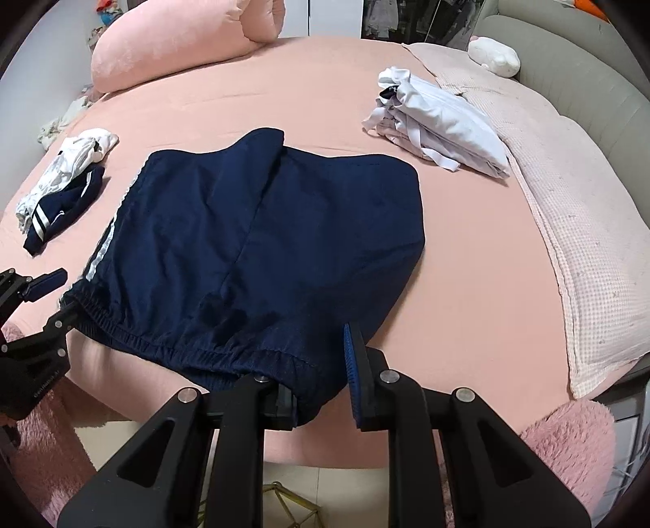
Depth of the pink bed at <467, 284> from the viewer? about 211 mm
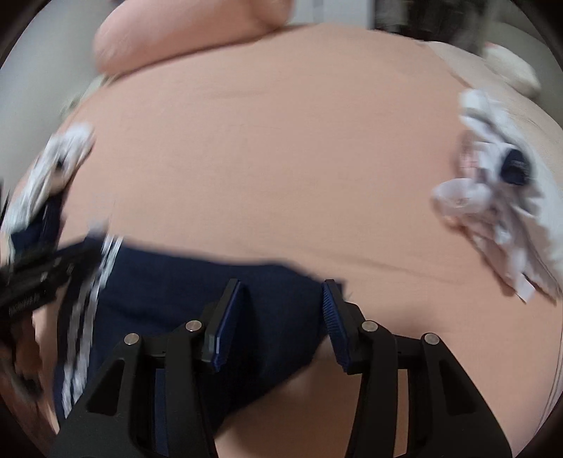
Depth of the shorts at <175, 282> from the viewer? about 163 mm
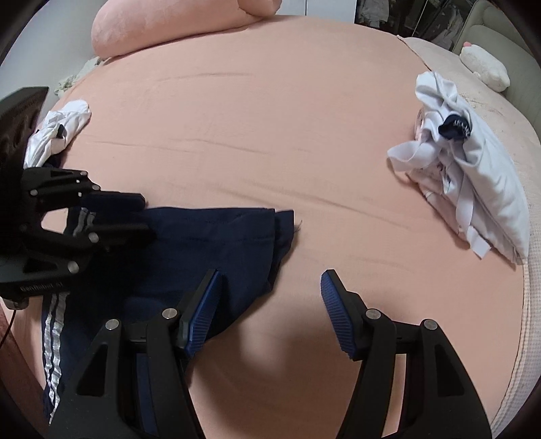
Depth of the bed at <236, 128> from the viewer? about 191 mm
